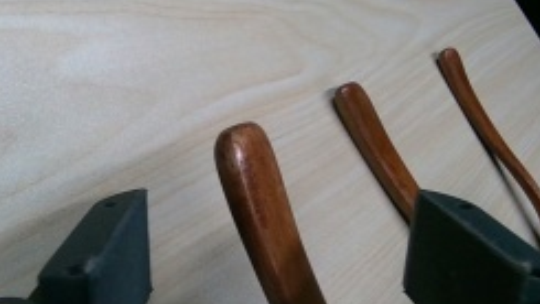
How much more remote from the camera is the spot at pixel (309, 80) than the spot at pixel (422, 250)? Reply in plain English.
The additional distance from the camera to the spot at pixel (309, 80), beyond the spot at pixel (422, 250), is 0.093 metres.

camera to the spot at pixel (486, 139) distance pls
Reply in plain English.
In this image, the depth of the spot at pixel (486, 139) is roughly 0.265 metres.

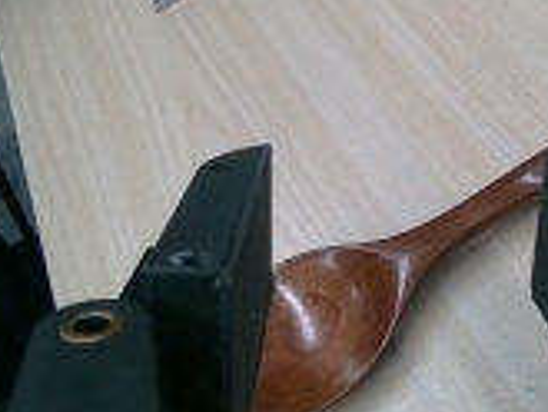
How much more remote from the camera is the spot at pixel (526, 88) than the spot at pixel (54, 377)? Reply in plain English.
The additional distance from the camera to the spot at pixel (526, 88), beyond the spot at pixel (54, 377), is 0.134 metres.

camera to the spot at pixel (463, 174) distance pls
Reply in plain English.
In this image, the depth of the spot at pixel (463, 174) is roughly 0.195 metres.

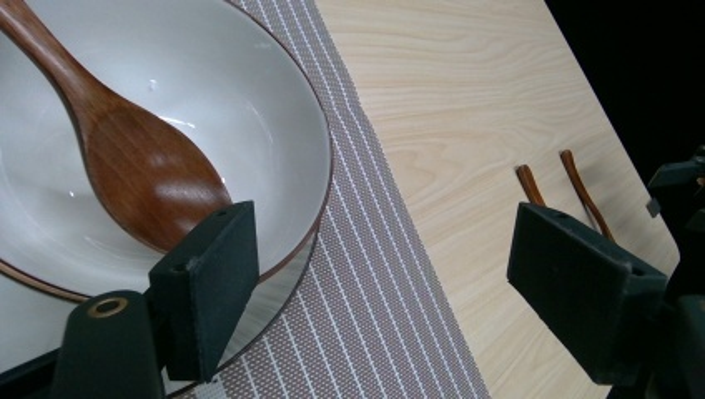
How much more remote from the camera is the spot at pixel (276, 243) than the spot at pixel (157, 296)? Reply in plain English.
The additional distance from the camera to the spot at pixel (276, 243), beyond the spot at pixel (157, 296), is 0.069 metres.

camera to the spot at pixel (356, 152) distance pls
Reply in plain English.
In this image, the depth of the spot at pixel (356, 152) is roughly 0.251 metres.

